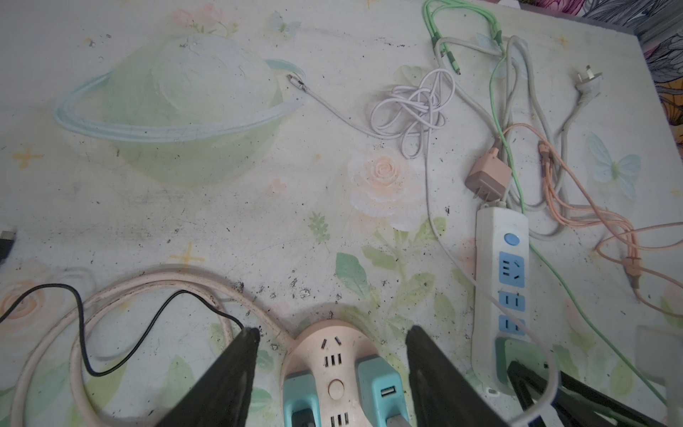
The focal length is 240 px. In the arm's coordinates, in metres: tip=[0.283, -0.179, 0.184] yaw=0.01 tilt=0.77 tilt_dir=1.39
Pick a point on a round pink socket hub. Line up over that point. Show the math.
Round pink socket hub: at (333, 365)
Where the gripper would land: (301, 305)
Offset right in the image ≈ 0.029 m
Offset up in the image ≈ -0.048 m
Image right, in the arm's axes = (cos(yaw), sin(yaw)) = (cos(0.01), sin(0.01)) = (1.000, 0.010)
Image up, in the arm's axes = (-sin(yaw), cos(yaw)) = (-0.010, 1.000)
Move = offset right × image right + offset up × image up = 0.029 × (1.000, 0.010) + (-0.048) × (-0.010, 1.000) = (0.029, -0.048) m
New position = tip + move = (0.283, -0.179) + (0.029, -0.048) = (0.312, -0.227) m
Distance to move = √(0.029² + (-0.048)²) = 0.056 m
Lined up to begin with (within 0.02 m)? 0.056 ≥ 0.02, so no
